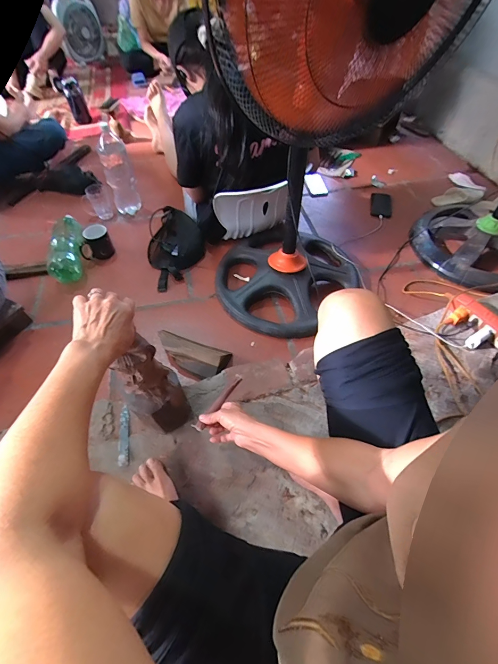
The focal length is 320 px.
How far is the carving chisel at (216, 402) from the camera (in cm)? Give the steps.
Edges: (242, 377), (195, 430)
Actual size ≈ 14.2 cm
Size in the image = √((242 - 195)² + (430 - 377)²) = 71 px
Distance from the camera = focal length · actual size / size in the image = 320 · 14.2 / 71 = 64.0 cm
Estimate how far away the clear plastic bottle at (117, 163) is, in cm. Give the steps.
Edges: (101, 121), (133, 216)
Actual size ≈ 37.6 cm
Size in the image = √((133 - 101)² + (216 - 121)²) = 100 px
Distance from the camera = focal length · actual size / size in the image = 320 · 37.6 / 100 = 120.3 cm
